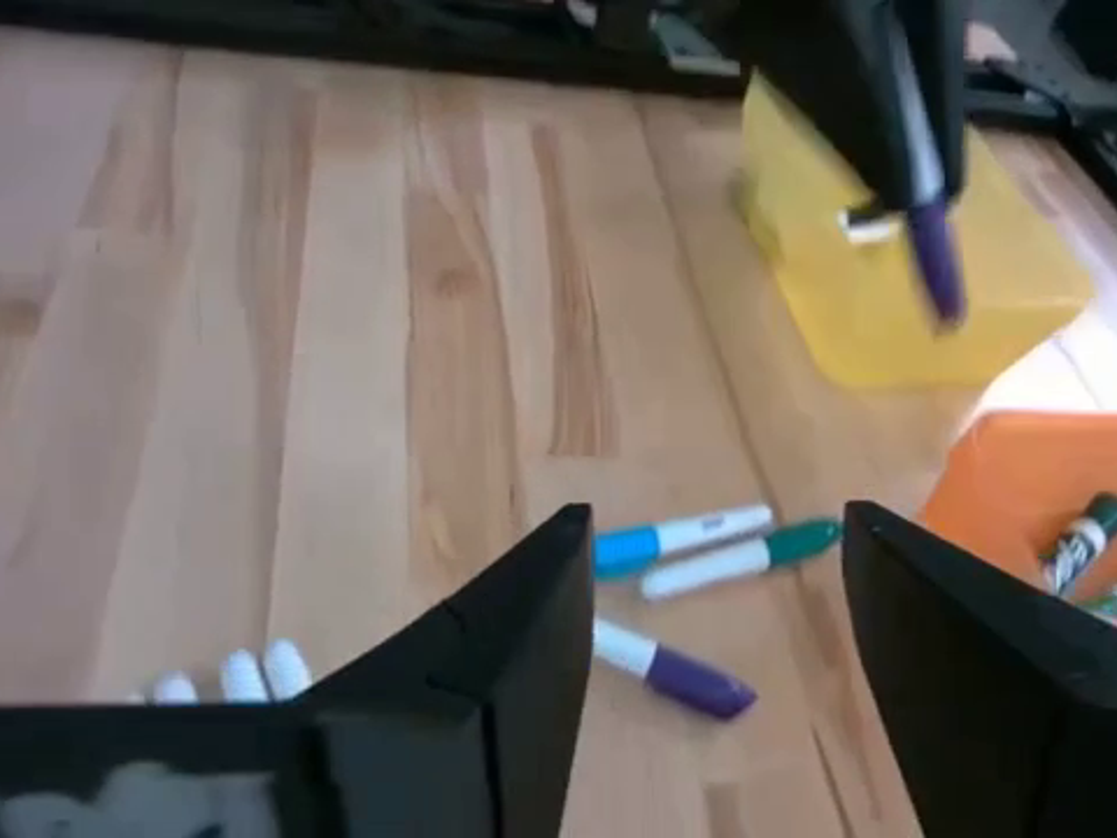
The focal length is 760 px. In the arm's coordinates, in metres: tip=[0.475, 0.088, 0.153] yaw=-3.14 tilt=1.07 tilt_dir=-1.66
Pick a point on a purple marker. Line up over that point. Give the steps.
Purple marker: at (678, 676)
Where the gripper would land: (603, 812)
Gap right in the image ≈ 0.022 m
Gap up in the image ≈ 0.040 m
Image right, in the arm's axes = (cos(yaw), sin(yaw)) = (cos(-3.14), sin(-3.14)) = (-1.000, -0.002)
Image up, in the arm's axes = (-sin(yaw), cos(yaw)) = (0.002, -1.000)
Move = gap right × image right + gap up × image up = 0.022 × (-1.000, -0.002) + 0.040 × (0.002, -1.000) = (-0.022, -0.040) m
Goal = tip + move = (0.475, 0.088) + (-0.022, -0.040) = (0.453, 0.048) m
Distance to move = √((-0.022)² + (-0.040)²) = 0.046 m
Lined up already (within 0.02 m)? 0.046 ≥ 0.02, so no
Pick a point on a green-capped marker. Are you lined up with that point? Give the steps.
Green-capped marker: at (801, 538)
Where the gripper would land: (603, 812)
Gap right in the image ≈ 0.072 m
Gap up in the image ≈ 0.099 m
Image right, in the arm's axes = (cos(yaw), sin(yaw)) = (cos(-3.14), sin(-3.14)) = (-1.000, -0.002)
Image up, in the arm's axes = (-sin(yaw), cos(yaw)) = (0.002, -1.000)
Move = gap right × image right + gap up × image up = 0.072 × (-1.000, -0.002) + 0.099 × (0.002, -1.000) = (-0.072, -0.099) m
Goal = tip + move = (0.475, 0.088) + (-0.072, -0.099) = (0.403, -0.011) m
Distance to move = √((-0.072)² + (-0.099)²) = 0.122 m
Lined up (within 0.02 m)? 0.122 ≥ 0.02, so no
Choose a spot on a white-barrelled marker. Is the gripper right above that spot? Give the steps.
White-barrelled marker: at (285, 666)
Where the gripper would land: (603, 812)
Gap right in the image ≈ -0.101 m
Gap up in the image ≈ 0.033 m
Image right, in the arm's axes = (cos(yaw), sin(yaw)) = (cos(-3.14), sin(-3.14)) = (-1.000, -0.002)
Image up, in the arm's axes = (-sin(yaw), cos(yaw)) = (0.002, -1.000)
Move = gap right × image right + gap up × image up = -0.101 × (-1.000, -0.002) + 0.033 × (0.002, -1.000) = (0.101, -0.033) m
Goal = tip + move = (0.475, 0.088) + (0.101, -0.033) = (0.576, 0.055) m
Distance to move = √(0.101² + (-0.033)²) = 0.106 m
Lined up (within 0.02 m)? 0.106 ≥ 0.02, so no
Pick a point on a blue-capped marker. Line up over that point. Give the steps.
Blue-capped marker: at (627, 548)
Where the gripper would land: (603, 812)
Gap right in the image ≈ 0.003 m
Gap up in the image ≈ 0.085 m
Image right, in the arm's axes = (cos(yaw), sin(yaw)) = (cos(-3.14), sin(-3.14)) = (-1.000, -0.002)
Image up, in the arm's axes = (-sin(yaw), cos(yaw)) = (0.002, -1.000)
Move = gap right × image right + gap up × image up = 0.003 × (-1.000, -0.002) + 0.085 × (0.002, -1.000) = (-0.003, -0.085) m
Goal = tip + move = (0.475, 0.088) + (-0.003, -0.085) = (0.472, 0.003) m
Distance to move = √((-0.003)² + (-0.085)²) = 0.085 m
Lined up already (within 0.02 m)? 0.085 ≥ 0.02, so no
